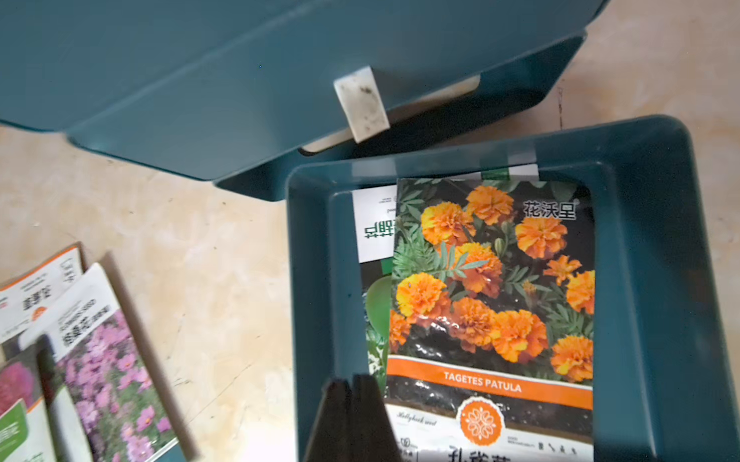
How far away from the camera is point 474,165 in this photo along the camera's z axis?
203 mm

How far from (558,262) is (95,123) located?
22.1 centimetres

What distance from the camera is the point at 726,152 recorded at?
196mm

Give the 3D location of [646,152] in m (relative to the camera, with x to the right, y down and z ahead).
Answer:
(0.137, -0.037, 0.176)

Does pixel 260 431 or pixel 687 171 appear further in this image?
pixel 260 431

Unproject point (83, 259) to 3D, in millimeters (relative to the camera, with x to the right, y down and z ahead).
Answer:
(-260, 24, 285)

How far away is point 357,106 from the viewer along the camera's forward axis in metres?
0.117

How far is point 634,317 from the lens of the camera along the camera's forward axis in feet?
0.649

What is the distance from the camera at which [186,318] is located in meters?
0.258

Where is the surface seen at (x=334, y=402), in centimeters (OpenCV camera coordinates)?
(-0.9, 3.9, 8.3)

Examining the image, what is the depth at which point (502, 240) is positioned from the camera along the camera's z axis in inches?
8.09

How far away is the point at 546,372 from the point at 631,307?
5.7 centimetres

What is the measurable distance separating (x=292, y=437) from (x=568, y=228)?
0.714ft

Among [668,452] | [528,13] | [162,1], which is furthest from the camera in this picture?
[668,452]

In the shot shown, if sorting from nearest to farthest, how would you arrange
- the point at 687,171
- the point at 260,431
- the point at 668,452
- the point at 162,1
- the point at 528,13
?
the point at 162,1
the point at 528,13
the point at 687,171
the point at 668,452
the point at 260,431

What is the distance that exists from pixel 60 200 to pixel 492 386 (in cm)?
39.1

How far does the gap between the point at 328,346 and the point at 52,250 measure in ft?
0.935

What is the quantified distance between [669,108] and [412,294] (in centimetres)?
17.9

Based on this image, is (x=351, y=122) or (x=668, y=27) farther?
(x=668, y=27)

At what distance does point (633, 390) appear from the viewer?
196 millimetres

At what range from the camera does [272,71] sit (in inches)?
3.87

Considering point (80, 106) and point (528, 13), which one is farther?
point (528, 13)

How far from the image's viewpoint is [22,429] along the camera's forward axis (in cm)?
26.9
